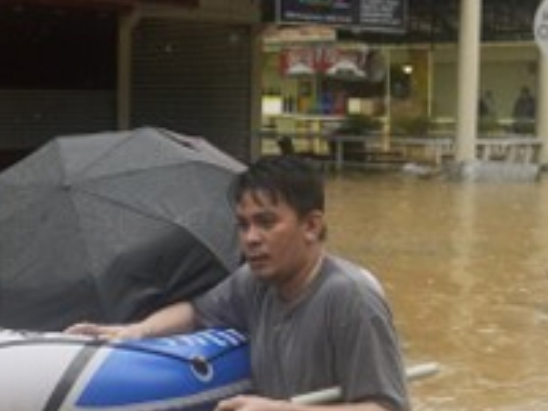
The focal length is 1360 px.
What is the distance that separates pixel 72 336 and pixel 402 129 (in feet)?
71.7

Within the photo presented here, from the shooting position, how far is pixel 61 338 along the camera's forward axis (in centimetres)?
446

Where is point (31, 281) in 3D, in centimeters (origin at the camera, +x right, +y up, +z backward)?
(-95, -30, -525)

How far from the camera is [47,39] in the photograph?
74.3 feet

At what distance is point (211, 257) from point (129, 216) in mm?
359

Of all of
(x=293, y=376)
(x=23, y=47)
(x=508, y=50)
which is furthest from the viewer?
(x=508, y=50)

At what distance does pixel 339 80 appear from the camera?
117ft

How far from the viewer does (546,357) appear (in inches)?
282

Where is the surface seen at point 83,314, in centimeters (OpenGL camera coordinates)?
(-73, -42, -514)

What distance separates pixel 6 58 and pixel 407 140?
7.30 m

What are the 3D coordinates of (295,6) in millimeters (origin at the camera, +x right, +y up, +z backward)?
(286, 2752, -19003)

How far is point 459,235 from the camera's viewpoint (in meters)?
13.1

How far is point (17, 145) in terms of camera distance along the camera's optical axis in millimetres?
22474

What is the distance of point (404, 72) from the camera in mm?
38376

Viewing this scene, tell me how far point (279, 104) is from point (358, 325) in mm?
34821

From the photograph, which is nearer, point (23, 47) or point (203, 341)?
point (203, 341)

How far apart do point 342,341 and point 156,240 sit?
1.14 meters

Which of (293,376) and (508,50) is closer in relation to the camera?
(293,376)

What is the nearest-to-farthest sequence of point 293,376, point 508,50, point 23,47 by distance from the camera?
1. point 293,376
2. point 23,47
3. point 508,50

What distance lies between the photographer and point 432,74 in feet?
125

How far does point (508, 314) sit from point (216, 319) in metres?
3.93

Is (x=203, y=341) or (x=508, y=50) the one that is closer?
(x=203, y=341)

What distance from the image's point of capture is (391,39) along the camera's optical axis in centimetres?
2970
